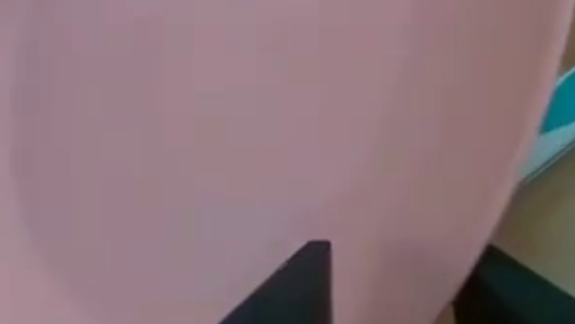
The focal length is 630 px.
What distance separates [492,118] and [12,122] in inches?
6.77

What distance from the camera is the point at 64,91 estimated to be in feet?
0.668

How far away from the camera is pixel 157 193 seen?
0.551 feet

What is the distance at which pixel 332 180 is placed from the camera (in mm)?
133

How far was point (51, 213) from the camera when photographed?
7.64 inches

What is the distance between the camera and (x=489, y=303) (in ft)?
0.266

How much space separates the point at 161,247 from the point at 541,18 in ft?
0.355

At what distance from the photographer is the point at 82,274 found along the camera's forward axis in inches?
7.01

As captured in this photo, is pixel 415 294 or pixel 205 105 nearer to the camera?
pixel 415 294

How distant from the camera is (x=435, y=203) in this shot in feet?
0.343

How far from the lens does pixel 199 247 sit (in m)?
0.154

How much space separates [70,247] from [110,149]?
1.20 inches

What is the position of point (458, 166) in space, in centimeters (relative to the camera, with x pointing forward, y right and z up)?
(10.2, 2.8, -0.1)

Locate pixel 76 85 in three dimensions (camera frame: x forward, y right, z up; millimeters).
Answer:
(201, -66, 24)

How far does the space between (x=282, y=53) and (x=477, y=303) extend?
8.3 cm

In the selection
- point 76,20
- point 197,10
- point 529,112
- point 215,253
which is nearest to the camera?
point 529,112

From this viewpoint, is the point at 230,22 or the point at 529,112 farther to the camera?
the point at 230,22

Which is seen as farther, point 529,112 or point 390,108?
point 390,108

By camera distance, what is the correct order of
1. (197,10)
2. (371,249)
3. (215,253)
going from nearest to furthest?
(371,249), (215,253), (197,10)

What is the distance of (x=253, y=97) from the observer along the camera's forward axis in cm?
15.3

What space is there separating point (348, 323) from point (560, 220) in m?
0.045

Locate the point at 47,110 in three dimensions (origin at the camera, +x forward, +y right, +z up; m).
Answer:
(0.207, -0.077, 0.017)

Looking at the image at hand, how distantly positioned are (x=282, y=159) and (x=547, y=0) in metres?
0.070
